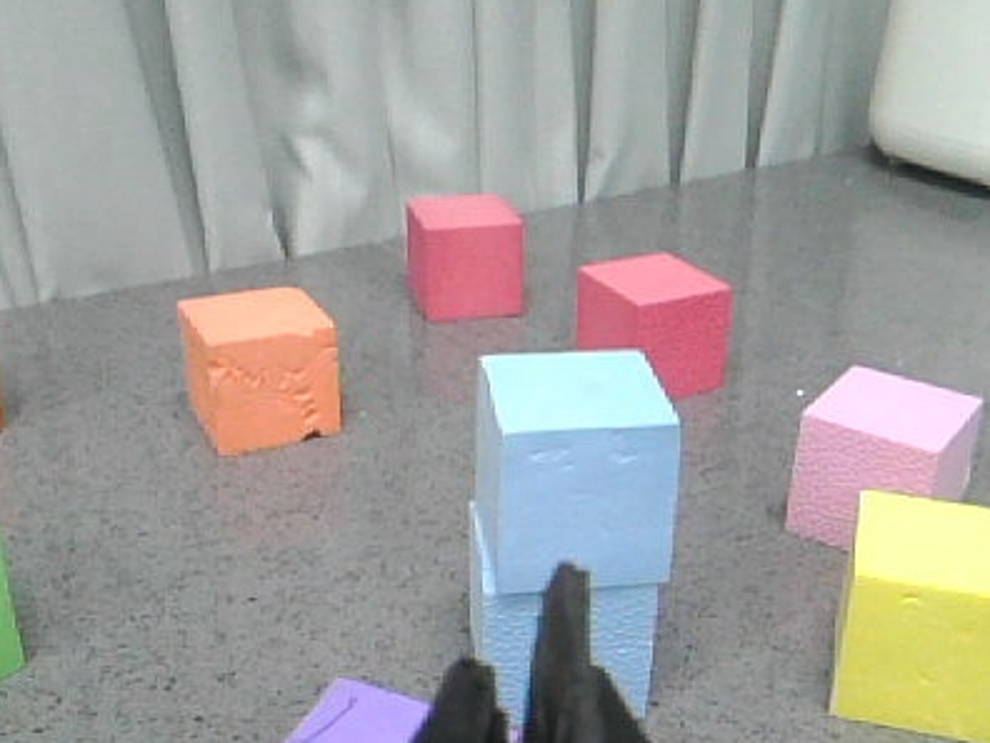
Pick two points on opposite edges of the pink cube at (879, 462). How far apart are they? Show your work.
True size ≈ 8.0 cm
Opposite edges: (798, 446), (967, 481)
Size in pixels = √((967 − 798)² + (481 − 446)²) = 173 px
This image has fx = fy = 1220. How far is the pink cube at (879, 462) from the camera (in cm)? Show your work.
Depth = focal length × true size / size in pixels = 1220 × 8.0 / 173 = 56.4 cm
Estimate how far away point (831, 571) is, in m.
0.530
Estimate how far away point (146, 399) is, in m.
0.652
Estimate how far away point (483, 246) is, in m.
0.741
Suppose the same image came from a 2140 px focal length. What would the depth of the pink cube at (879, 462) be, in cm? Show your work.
Depth = focal length × true size / size in pixels = 2140 × 8.0 / 173 = 99.0 cm
